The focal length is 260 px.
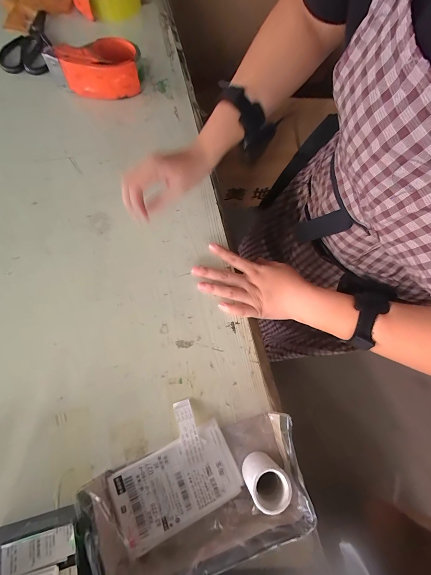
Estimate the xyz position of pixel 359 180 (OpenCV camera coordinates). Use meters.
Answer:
(0.142, -0.105, 0.260)

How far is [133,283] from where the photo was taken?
0.392 metres

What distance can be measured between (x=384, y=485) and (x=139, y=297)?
5.075ft

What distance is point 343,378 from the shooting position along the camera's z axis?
1.542 meters

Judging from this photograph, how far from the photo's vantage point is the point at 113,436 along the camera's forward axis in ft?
1.063

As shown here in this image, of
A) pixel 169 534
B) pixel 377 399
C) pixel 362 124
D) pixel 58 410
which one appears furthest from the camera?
pixel 377 399

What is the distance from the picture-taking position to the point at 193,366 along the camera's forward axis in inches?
14.13

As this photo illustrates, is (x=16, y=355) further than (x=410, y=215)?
Yes

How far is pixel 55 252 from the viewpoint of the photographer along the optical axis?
406mm

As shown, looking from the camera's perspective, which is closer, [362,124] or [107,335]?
[362,124]

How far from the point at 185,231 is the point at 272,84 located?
9.09 inches

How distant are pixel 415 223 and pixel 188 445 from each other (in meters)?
0.335

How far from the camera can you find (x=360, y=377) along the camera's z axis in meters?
1.535

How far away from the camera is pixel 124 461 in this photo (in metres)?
0.316

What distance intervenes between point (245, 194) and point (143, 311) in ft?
3.057

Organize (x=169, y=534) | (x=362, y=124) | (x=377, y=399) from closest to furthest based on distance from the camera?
(x=362, y=124) < (x=169, y=534) < (x=377, y=399)

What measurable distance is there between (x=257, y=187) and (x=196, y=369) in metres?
0.947

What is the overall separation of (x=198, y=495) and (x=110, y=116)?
24.67 inches

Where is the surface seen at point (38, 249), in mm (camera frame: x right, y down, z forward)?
(-271, -58, 405)

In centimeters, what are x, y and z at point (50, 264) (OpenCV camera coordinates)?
(-24.7, -3.4, 39.5)

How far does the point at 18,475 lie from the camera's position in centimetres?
30.0

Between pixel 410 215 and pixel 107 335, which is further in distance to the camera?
pixel 107 335

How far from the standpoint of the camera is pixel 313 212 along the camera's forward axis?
0.426m
